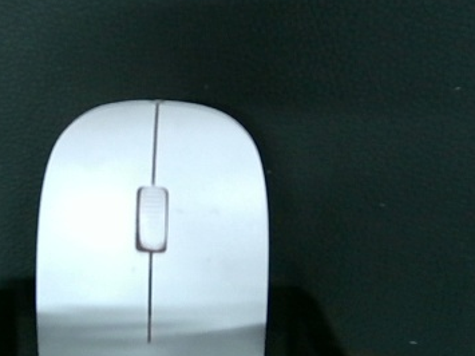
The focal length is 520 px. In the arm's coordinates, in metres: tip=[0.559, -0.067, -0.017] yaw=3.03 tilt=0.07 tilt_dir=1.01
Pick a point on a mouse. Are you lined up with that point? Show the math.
Mouse: pixel (154, 217)
Spot straight below the gripper: (150, 326)
Offset right in the picture ~ 0.005 m
Offset up in the picture ~ 0.046 m
Picture right, in the arm's axes = (cos(yaw), sin(yaw)) = (cos(3.03), sin(3.03)) = (-0.994, 0.111)
Picture up, in the arm's axes = (-sin(yaw), cos(yaw)) = (-0.111, -0.994)
Move = offset right * picture right + offset up * picture up = 0.005 * (-0.994, 0.111) + 0.046 * (-0.111, -0.994) = (-0.010, -0.045) m
Goal = tip + move = (0.559, -0.067) + (-0.010, -0.045) = (0.549, -0.112) m
Length of the move = sqrt((-0.010)**2 + (-0.045)**2) = 0.046 m
Lined up (within 0.02 m)? 0.046 >= 0.02, so no
